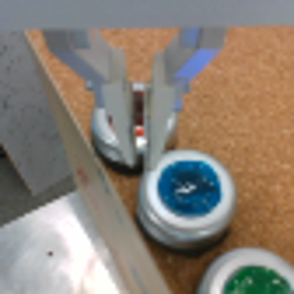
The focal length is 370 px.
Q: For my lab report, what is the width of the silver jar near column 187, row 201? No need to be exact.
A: 6 cm.
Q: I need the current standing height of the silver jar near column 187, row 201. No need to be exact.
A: 5 cm.
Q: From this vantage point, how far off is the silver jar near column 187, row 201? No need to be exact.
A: 24 cm.
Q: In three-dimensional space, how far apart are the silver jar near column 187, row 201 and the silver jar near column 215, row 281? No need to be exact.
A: 5 cm.
